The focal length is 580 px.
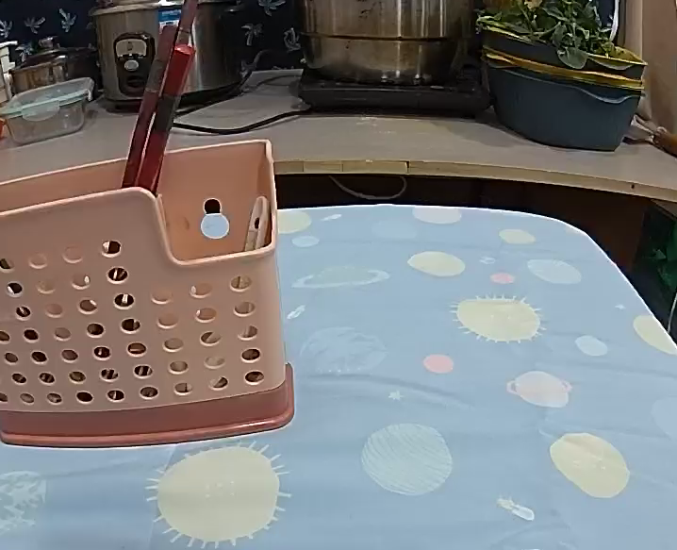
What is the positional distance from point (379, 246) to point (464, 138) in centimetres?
31.1

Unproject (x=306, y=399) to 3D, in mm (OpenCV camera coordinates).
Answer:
(-18, 71, 330)

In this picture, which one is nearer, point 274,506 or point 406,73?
point 274,506

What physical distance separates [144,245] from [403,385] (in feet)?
0.562

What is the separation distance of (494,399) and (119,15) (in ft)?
2.698

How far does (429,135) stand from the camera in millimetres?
742

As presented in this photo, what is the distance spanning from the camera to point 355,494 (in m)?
0.268

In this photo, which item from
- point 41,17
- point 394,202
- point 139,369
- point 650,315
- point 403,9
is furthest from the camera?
point 41,17

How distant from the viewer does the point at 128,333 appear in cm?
27.3

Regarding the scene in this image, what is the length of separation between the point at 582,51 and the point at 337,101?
1.145ft

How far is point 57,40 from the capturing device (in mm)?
1028

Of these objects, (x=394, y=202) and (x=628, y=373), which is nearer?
(x=628, y=373)

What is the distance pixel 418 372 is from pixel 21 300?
0.758ft

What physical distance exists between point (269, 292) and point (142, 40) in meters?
0.725

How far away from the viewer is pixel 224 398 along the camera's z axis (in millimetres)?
301

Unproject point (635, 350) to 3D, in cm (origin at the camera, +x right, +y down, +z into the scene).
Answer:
(21.5, 4.3, 38.0)

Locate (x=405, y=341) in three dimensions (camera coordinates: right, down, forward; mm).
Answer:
(44, 43, 381)

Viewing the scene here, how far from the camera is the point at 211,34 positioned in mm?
887

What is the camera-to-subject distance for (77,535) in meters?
0.244

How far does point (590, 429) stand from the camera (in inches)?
12.08

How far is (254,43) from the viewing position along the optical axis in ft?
3.794

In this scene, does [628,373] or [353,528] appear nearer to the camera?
[353,528]

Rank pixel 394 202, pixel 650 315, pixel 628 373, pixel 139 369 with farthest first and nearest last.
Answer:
pixel 394 202, pixel 650 315, pixel 628 373, pixel 139 369
